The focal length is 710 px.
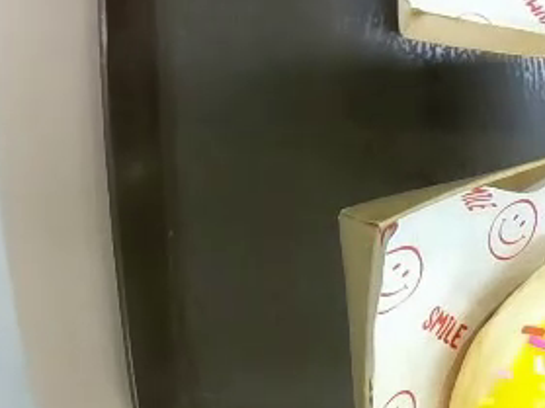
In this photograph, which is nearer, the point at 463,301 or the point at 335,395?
the point at 463,301

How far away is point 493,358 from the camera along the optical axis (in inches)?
6.02

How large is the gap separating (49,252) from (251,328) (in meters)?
0.109

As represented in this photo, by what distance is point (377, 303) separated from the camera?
14.6 cm

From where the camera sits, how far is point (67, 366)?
363 millimetres

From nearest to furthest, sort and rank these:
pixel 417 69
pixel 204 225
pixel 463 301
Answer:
pixel 463 301 → pixel 417 69 → pixel 204 225

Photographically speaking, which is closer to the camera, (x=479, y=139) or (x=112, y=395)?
(x=479, y=139)

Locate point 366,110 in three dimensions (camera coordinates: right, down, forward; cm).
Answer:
(4.1, -4.2, 30.9)

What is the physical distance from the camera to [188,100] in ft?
1.039

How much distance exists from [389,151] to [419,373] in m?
0.170

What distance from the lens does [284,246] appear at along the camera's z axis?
13.00 inches

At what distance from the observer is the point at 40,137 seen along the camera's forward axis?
1.085 feet

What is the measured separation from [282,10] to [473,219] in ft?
0.581

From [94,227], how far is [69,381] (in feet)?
0.299

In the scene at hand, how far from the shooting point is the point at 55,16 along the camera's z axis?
314 millimetres

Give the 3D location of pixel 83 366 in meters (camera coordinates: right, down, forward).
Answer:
(-0.102, 0.084, 0.362)

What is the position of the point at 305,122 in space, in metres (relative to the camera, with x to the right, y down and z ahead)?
(0.014, -0.037, 0.314)

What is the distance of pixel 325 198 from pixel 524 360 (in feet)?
0.587

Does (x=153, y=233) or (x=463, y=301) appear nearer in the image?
(x=463, y=301)

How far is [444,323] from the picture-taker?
0.512ft

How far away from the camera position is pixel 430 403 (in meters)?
0.160

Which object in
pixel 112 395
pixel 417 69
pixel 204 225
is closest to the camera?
pixel 417 69

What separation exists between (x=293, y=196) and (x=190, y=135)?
0.180ft
